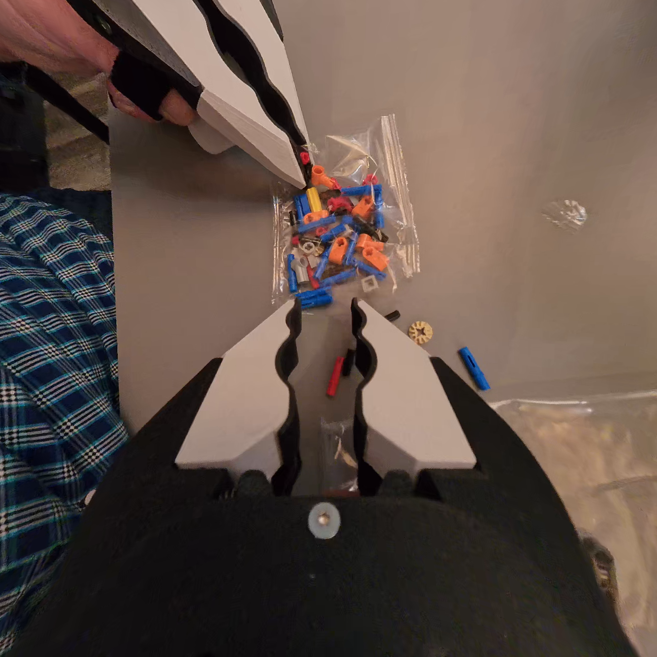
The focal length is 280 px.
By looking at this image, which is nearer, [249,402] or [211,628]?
[211,628]

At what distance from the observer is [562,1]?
6.27 inches

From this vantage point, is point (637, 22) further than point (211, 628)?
Yes

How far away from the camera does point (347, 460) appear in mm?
161

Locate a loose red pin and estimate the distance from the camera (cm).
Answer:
(334, 376), 16.3 cm

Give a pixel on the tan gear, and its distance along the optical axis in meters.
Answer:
[420,332], 0.159 meters

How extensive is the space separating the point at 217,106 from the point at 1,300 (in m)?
0.162

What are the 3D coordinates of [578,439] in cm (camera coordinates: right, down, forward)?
(12.4, 5.5, 13.8)

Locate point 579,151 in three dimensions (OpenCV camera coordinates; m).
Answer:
(0.136, -0.096, 0.151)

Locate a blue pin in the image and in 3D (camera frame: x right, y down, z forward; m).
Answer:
[473, 368], at (0.077, 0.021, 0.148)

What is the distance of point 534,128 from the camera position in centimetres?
15.7

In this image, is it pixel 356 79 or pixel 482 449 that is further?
pixel 356 79

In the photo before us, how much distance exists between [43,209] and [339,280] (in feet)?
0.864

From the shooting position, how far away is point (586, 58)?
0.154m

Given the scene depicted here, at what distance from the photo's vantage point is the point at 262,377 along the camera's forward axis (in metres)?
0.085

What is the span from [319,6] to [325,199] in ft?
0.472

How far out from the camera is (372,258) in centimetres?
16.3

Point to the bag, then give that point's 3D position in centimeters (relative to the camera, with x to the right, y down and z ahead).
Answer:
(340,230), at (0.8, -6.0, 17.0)

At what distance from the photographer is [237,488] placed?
0.203 feet

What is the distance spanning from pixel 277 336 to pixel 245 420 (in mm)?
38

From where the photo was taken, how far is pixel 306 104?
189mm
